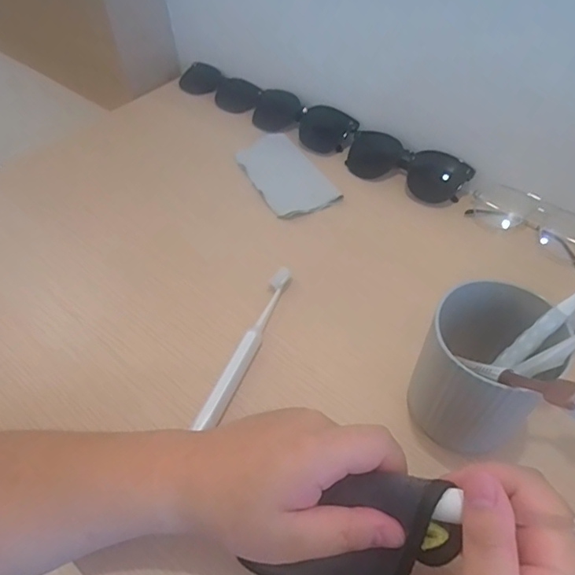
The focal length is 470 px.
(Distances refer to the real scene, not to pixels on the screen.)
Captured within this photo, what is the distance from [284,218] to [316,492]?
0.313 m

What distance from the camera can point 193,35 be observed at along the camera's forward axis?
66.9 centimetres

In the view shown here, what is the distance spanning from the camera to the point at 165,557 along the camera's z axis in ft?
0.979

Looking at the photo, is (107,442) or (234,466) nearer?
(234,466)

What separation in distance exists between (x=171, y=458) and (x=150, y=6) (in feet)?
1.982

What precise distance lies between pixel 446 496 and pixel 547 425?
0.568ft

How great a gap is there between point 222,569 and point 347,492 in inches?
4.38

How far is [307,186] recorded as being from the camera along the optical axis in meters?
0.520

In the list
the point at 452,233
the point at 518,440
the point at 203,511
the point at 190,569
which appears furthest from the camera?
the point at 452,233

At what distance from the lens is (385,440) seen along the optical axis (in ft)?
0.813

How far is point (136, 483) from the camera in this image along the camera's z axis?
25.4 centimetres

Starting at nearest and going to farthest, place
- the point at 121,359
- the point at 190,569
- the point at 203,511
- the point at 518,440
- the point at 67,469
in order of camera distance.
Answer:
the point at 203,511
the point at 67,469
the point at 190,569
the point at 518,440
the point at 121,359

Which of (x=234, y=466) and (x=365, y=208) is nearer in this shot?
(x=234, y=466)

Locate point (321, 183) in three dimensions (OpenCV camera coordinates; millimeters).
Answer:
(38, -116, 524)

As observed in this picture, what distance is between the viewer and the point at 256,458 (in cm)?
24.2

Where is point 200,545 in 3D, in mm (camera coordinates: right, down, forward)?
(-55, 165, 300)

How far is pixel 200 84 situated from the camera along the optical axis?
64.8cm

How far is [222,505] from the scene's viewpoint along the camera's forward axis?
9.30 inches

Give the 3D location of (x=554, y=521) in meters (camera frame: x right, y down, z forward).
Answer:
(0.119, 0.104, 0.206)

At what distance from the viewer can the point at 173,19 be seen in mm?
653

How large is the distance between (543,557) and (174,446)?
190 mm

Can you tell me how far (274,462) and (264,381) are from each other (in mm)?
151
